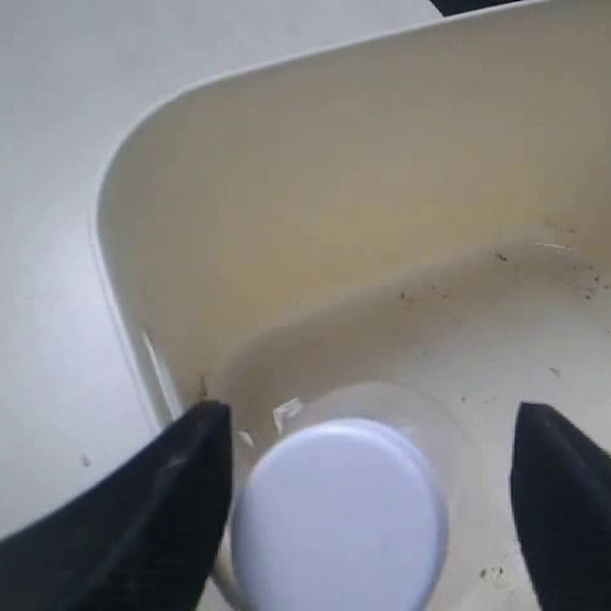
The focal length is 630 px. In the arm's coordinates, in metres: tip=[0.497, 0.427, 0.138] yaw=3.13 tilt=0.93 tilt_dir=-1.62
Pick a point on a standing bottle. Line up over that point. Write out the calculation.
Standing bottle: at (341, 522)
Spot straight below the gripper: (376, 445)
Gap right in the picture ≈ -0.006 m
Gap up in the picture ≈ -0.016 m
Picture right, in the arm's axes = (cos(yaw), sin(yaw)) = (cos(3.13), sin(3.13)) = (-1.000, 0.012)
Picture up, in the arm's axes = (-sin(yaw), cos(yaw)) = (-0.012, -1.000)
Move = gap right × picture right + gap up × picture up = -0.006 × (-1.000, 0.012) + (-0.016) × (-0.012, -1.000) = (0.006, 0.016) m
Goal = tip + move = (0.497, 0.427) + (0.006, 0.016) = (0.503, 0.443) m
Length of the move = √(0.006² + 0.016²) = 0.017 m
Lined up already (within 0.02 m)? 0.017 < 0.02, so yes
